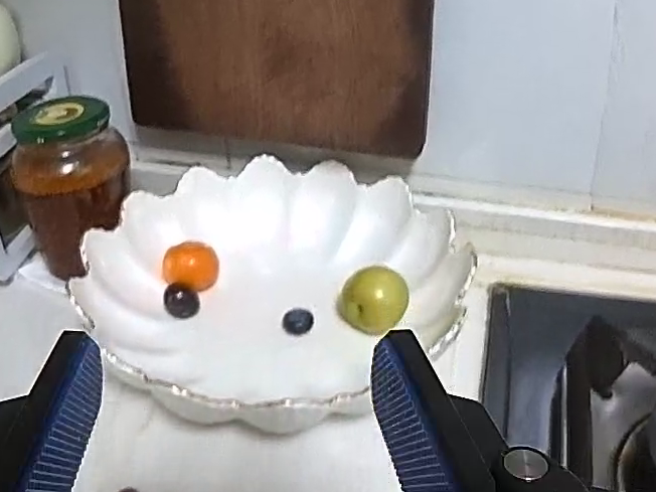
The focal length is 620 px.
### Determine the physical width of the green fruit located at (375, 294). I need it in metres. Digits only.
0.046

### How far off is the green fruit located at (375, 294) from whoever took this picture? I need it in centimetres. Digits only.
41.6

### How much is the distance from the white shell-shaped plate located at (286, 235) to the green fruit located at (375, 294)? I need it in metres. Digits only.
0.138

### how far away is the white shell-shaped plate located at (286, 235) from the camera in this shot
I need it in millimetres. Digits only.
540

